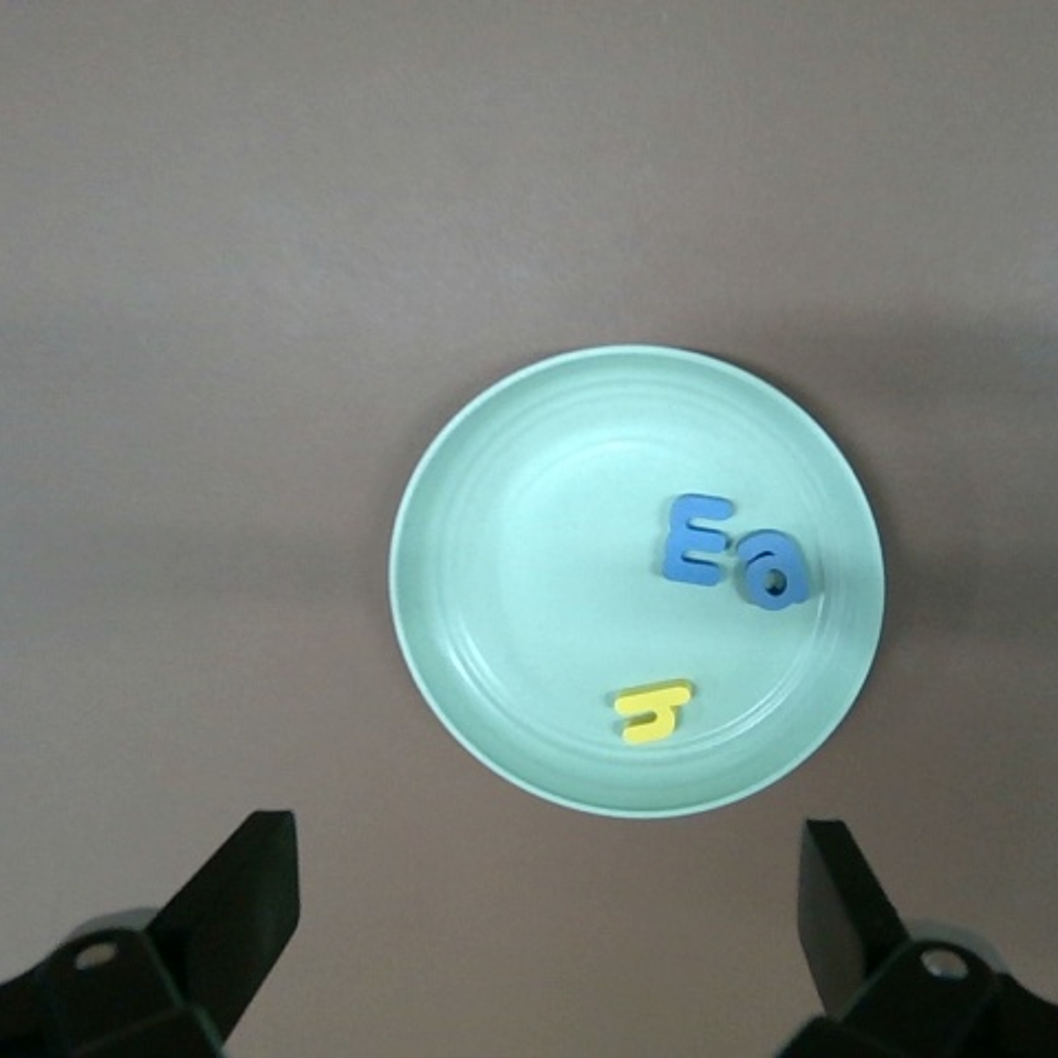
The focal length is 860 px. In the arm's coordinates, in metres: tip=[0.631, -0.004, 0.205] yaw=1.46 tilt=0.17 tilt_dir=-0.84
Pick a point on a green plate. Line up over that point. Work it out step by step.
Green plate: at (470, 662)
Spot straight below the gripper: (634, 579)
Offset right in the picture ≈ -0.072 m
Offset up in the picture ≈ -0.037 m
Picture right, in the arm's axes = (cos(yaw), sin(yaw)) = (cos(1.46), sin(1.46)) = (0.111, 0.994)
Picture up, in the arm's axes = (-sin(yaw), cos(yaw)) = (-0.994, 0.111)
Move = offset right × picture right + offset up × picture up = -0.072 × (0.111, 0.994) + (-0.037) × (-0.994, 0.111) = (0.029, -0.076) m
New position = tip + move = (0.631, -0.004) + (0.029, -0.076) = (0.660, -0.080) m
Length of the move = √(0.029² + (-0.076)²) = 0.081 m
Lined up already (within 0.02 m)? 0.081 ≥ 0.02, so no
